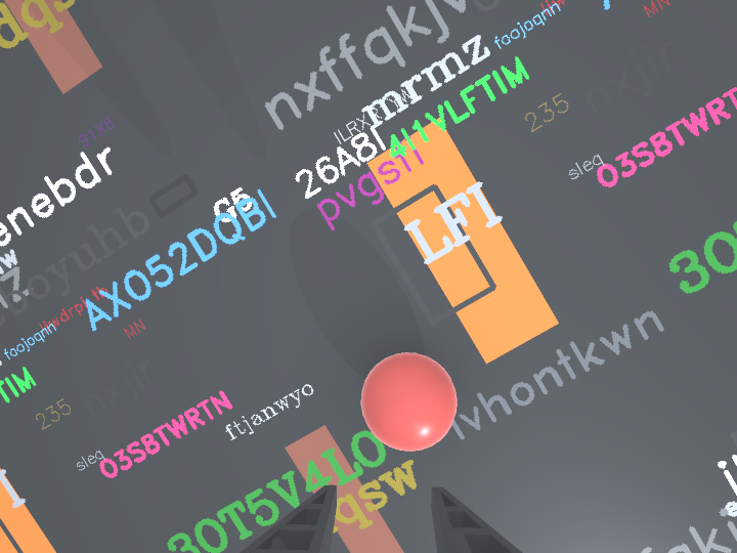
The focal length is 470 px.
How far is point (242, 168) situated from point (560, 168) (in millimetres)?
140

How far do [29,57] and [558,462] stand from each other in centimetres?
30.3

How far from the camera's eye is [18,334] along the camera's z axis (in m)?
0.23

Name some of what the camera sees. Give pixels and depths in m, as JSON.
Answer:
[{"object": "ball", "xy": [408, 401], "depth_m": 0.177}]

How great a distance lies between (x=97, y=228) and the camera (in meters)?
0.22

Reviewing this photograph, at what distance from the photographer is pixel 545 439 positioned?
8.45 inches

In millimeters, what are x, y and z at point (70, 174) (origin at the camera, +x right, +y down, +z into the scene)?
(-138, -47, 216)

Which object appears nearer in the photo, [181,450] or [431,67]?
[431,67]

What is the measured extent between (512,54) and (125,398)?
0.774 feet

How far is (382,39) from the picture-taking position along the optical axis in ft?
0.66

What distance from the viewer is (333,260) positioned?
21.3 centimetres

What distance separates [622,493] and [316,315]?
16.2 centimetres

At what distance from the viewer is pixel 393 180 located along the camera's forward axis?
0.681 feet

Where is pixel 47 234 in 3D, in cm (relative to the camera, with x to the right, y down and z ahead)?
(-15.0, -2.0, 22.0)

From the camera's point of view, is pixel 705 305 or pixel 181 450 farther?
pixel 181 450

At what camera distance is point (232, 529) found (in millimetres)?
228

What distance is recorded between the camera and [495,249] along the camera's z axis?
20.8 centimetres
